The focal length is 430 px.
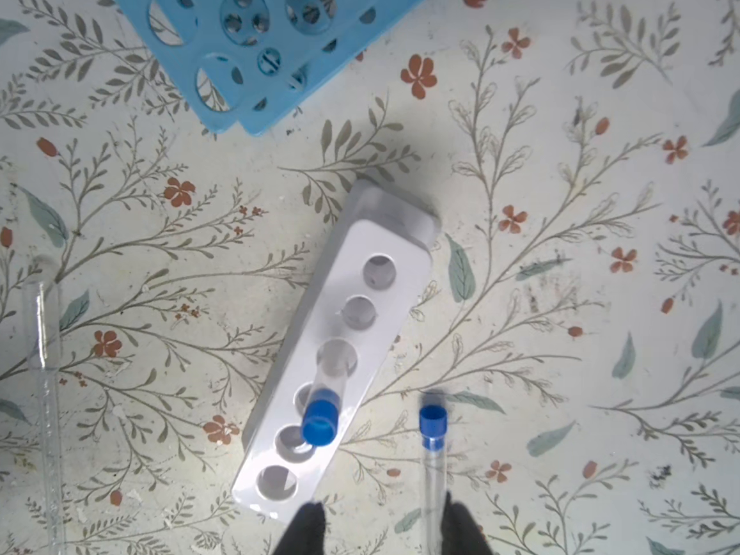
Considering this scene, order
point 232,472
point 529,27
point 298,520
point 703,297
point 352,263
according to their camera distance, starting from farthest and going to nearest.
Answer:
point 232,472 → point 703,297 → point 529,27 → point 352,263 → point 298,520

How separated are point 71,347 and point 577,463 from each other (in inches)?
11.54

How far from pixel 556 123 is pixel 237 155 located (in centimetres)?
15.4

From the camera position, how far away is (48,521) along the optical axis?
0.880 feet

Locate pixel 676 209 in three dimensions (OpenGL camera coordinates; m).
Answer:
(0.155, 0.032, -0.212)

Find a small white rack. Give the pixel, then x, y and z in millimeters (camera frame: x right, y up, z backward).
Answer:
(324, 364), at (-19, -35, -184)

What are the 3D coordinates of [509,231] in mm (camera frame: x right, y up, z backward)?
(71, 22, -217)

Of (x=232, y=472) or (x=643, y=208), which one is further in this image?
(x=232, y=472)

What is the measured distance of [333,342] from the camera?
18.2cm

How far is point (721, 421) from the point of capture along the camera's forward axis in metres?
0.241

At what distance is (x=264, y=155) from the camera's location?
21.1 centimetres

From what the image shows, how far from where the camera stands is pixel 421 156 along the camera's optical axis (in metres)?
0.209

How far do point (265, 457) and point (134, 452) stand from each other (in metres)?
0.108

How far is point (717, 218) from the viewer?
0.213 metres

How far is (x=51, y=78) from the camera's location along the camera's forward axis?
20.5 cm

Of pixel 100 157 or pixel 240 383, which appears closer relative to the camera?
pixel 100 157

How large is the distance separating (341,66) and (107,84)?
0.360 ft

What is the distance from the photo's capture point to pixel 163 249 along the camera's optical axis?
22.4cm
